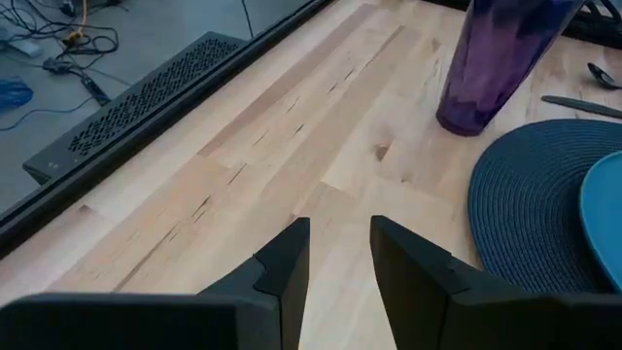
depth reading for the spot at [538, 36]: 264 millimeters
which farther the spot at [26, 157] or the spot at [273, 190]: The spot at [26, 157]
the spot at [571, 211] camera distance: 305 millimeters
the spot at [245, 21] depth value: 2322 millimeters
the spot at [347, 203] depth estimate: 305 millimeters
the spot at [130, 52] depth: 1998 millimeters
